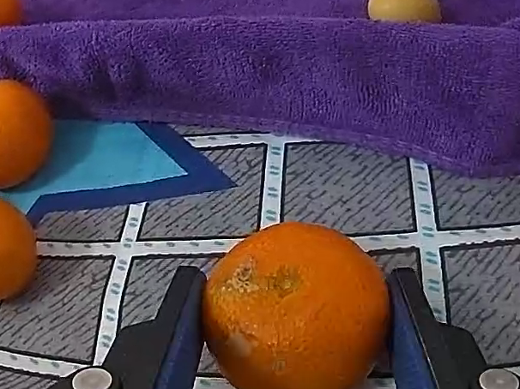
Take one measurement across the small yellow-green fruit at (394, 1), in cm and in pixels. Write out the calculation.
Physical size ≈ 2.4 cm
Edge pixels: (368, 1), (438, 1)
Size in pixels = 438 - 368 = 70 px
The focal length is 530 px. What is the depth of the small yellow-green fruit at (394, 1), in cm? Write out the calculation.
Depth = focal length × physical size / size in pixels = 530 × 2.4 / 70 = 18.2 cm
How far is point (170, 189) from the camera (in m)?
0.16
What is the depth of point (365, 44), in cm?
14.0
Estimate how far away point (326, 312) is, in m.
0.10
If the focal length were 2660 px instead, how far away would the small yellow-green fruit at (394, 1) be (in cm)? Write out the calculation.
Depth = focal length × physical size / size in pixels = 2660 × 2.4 / 70 = 91.2 cm
